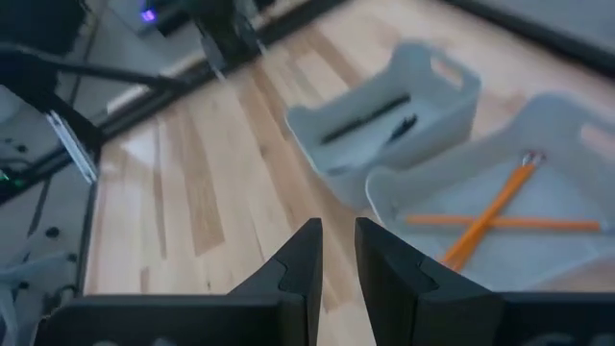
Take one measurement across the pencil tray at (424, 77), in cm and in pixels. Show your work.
Real span ≈ 22.0 cm
Edge pixels: (311, 167), (472, 73)
Span in pixels = √((472 - 311)² + (167 - 73)²) = 186 px
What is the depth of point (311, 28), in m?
0.66
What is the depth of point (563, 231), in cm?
27.8
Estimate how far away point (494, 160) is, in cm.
33.2
